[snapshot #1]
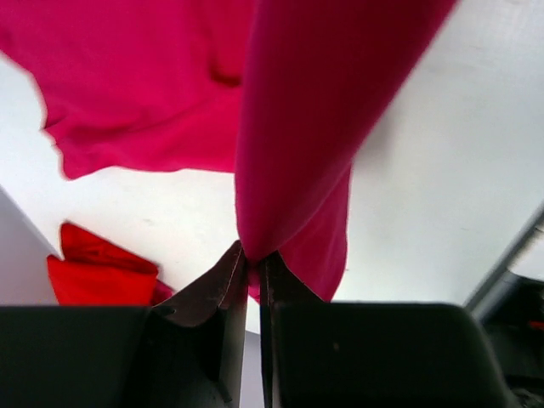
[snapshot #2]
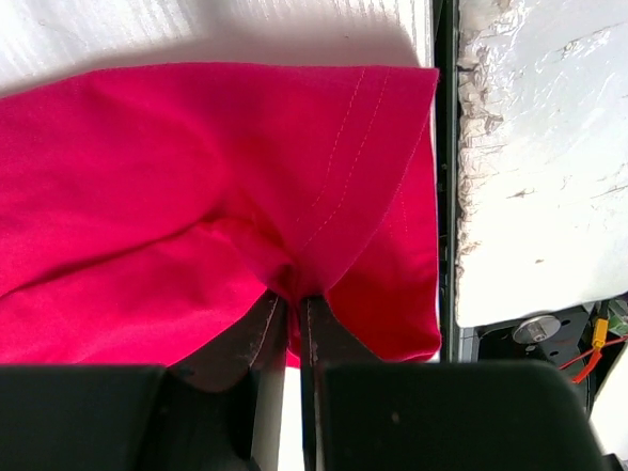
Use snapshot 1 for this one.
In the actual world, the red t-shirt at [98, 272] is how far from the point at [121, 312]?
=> Approx. 57.1 cm
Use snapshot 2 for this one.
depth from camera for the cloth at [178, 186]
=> Approx. 16.5 cm
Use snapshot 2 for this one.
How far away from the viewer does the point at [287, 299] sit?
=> Approx. 14.2 cm
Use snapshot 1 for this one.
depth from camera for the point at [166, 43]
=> Approx. 25.4 cm
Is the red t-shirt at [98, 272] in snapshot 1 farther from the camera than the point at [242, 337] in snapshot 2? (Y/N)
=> Y
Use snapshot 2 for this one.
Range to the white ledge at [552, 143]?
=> Approx. 17.4 cm
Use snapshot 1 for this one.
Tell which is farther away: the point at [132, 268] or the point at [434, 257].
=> The point at [132, 268]
